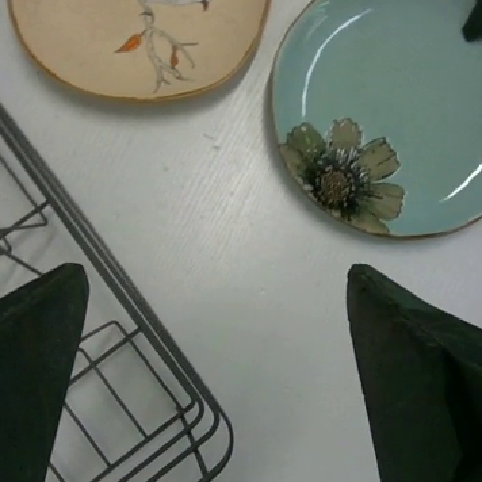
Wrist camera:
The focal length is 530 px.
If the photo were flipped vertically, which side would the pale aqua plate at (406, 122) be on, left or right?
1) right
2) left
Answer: 1) right
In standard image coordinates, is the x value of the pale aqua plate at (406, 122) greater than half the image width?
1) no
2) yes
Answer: 2) yes
